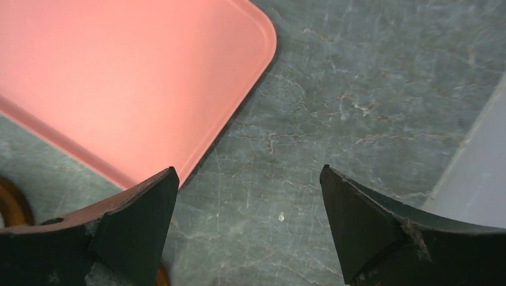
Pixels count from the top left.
State the distance between the gripper fingertips and the pink tray at (130, 74).
Answer:
17.8 centimeters.
